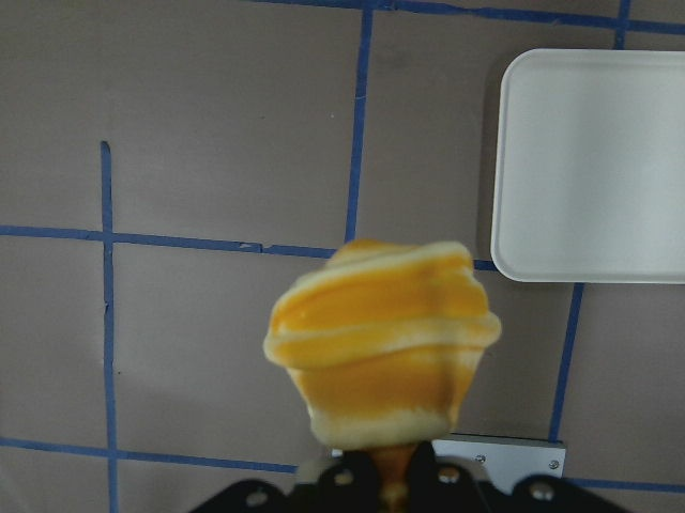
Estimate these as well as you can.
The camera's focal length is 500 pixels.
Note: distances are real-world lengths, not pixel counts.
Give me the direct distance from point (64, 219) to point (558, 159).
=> ~49.2 cm
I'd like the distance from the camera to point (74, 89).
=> It's roughly 47.6 cm from the lens.
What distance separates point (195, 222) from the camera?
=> About 50.0 cm.
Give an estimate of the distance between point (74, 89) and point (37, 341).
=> Straight line: 26.5 cm.
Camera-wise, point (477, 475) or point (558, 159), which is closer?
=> Point (477, 475), by the look of it.
